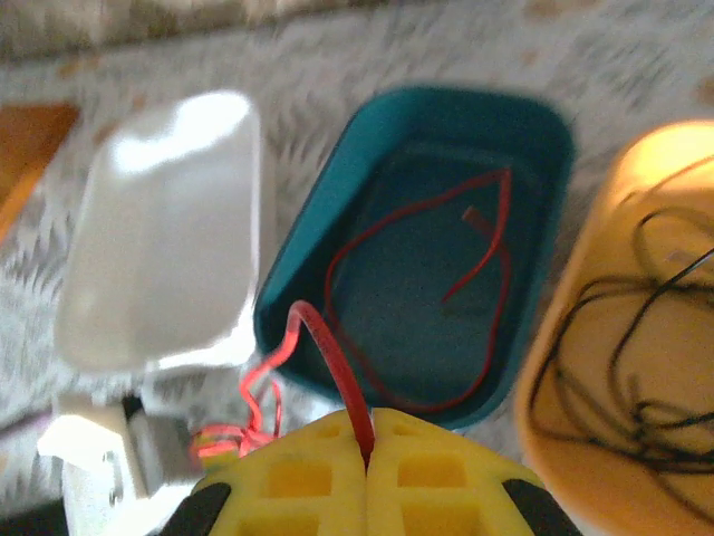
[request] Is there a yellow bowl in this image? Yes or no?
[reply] yes
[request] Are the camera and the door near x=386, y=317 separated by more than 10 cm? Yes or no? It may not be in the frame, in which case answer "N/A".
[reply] N/A
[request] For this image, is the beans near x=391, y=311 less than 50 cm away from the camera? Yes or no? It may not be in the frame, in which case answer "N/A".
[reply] N/A
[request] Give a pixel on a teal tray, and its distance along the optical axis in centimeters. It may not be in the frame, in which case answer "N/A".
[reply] x=536, y=123, 31 cm
